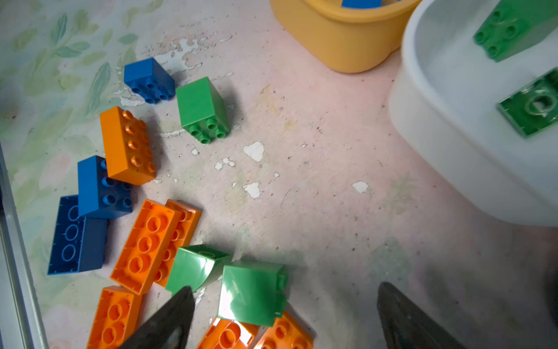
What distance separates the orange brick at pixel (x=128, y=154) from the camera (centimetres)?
~17.5 centimetres
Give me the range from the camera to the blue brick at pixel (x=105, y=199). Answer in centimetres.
~16.8 centimetres
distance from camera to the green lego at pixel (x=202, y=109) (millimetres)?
~170 millimetres
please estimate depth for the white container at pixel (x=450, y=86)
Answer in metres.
~0.170 metres
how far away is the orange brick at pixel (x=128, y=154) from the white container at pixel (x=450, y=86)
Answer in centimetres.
~28.7 centimetres
